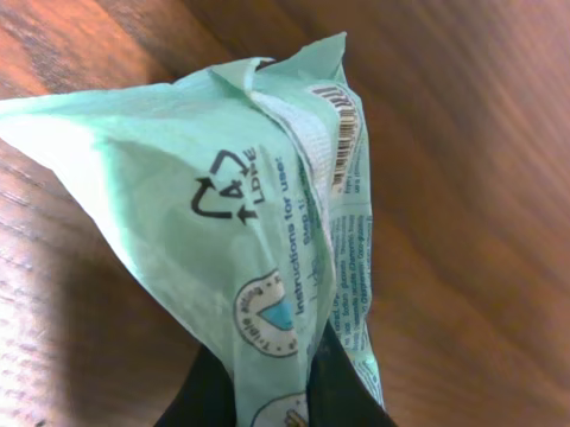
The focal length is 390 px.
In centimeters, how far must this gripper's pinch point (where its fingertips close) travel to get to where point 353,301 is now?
2.9

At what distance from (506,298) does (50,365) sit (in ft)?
0.516

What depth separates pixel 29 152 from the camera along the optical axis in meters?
0.073

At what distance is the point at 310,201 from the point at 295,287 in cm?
1.7

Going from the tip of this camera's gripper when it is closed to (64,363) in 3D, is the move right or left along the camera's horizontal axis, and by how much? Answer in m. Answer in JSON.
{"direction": "left", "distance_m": 0.042}

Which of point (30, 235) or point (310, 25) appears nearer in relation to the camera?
point (30, 235)

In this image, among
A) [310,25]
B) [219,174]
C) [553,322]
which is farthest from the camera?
[553,322]

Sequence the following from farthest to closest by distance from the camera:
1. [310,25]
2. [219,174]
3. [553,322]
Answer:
[553,322] → [310,25] → [219,174]

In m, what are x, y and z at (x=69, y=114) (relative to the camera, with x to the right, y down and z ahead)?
(-0.041, -0.019, 0.070)

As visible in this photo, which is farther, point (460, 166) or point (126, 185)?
point (460, 166)

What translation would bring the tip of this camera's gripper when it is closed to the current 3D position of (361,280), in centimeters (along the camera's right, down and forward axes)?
(2.8, -1.7, 1.0)

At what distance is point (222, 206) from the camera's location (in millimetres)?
65

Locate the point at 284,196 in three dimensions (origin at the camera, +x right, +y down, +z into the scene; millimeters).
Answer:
(0, -3, 70)

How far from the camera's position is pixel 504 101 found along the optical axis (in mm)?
139

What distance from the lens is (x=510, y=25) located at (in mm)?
135

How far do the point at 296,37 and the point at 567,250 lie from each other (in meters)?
0.150

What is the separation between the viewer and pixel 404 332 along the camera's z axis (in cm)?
13.3

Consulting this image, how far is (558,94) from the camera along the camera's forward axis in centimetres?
15.3

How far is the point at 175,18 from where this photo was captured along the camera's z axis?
0.275 feet

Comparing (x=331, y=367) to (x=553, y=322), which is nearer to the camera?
(x=331, y=367)

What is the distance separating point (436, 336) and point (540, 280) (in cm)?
6.0

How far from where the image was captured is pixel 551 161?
157 mm

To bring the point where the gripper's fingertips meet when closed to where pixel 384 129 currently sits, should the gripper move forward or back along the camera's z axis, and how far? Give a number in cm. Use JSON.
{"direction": "forward", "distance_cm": 2.1}

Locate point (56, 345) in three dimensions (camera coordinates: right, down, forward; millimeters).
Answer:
(-51, 30, 82)

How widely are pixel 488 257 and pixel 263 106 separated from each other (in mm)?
114

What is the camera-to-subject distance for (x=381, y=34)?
4.36 inches

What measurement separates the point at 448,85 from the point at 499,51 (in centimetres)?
2.6
